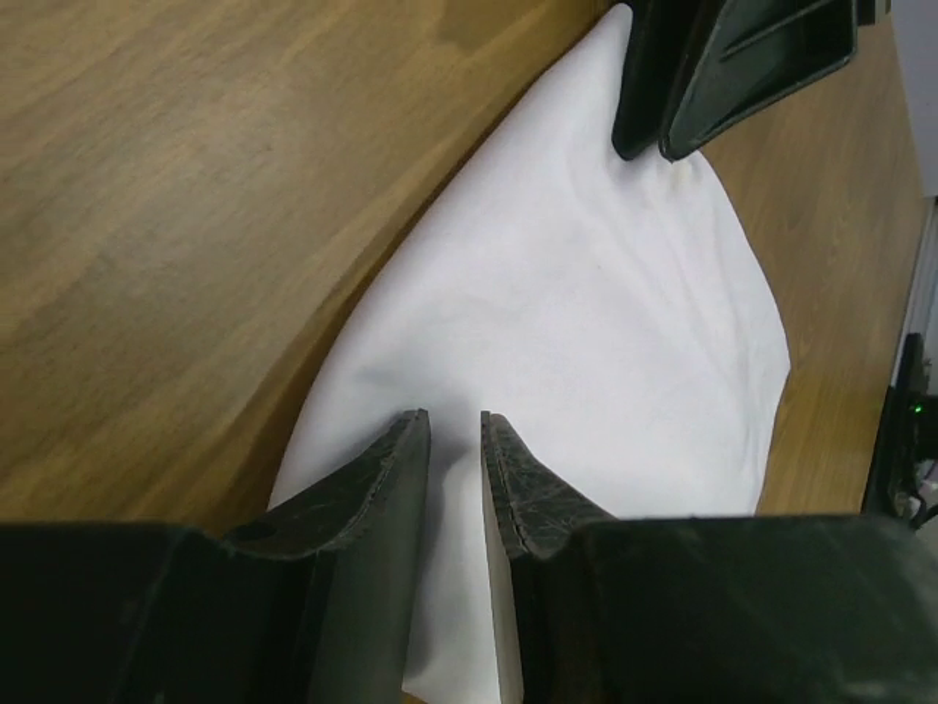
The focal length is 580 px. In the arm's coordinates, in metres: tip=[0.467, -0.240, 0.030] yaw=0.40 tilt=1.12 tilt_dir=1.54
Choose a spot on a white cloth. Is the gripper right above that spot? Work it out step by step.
White cloth: at (578, 292)
Where the gripper would land: (433, 421)
Offset right in the picture ~ 0.056 m
Offset up in the picture ~ 0.040 m
Picture right, in the arm's axes = (cos(yaw), sin(yaw)) = (cos(0.40), sin(0.40)) = (0.921, 0.389)
Picture up, in the arm's axes = (-sin(yaw), cos(yaw)) = (-0.389, 0.921)
Move = offset right * picture right + offset up * picture up = 0.056 * (0.921, 0.389) + 0.040 * (-0.389, 0.921) = (0.036, 0.059) m
New position = tip + move = (0.467, -0.240) + (0.036, 0.059) = (0.503, -0.181) m
Distance to move = sqrt(0.036**2 + 0.059**2) = 0.069 m
Lined up (within 0.02 m)? 0.069 >= 0.02, so no
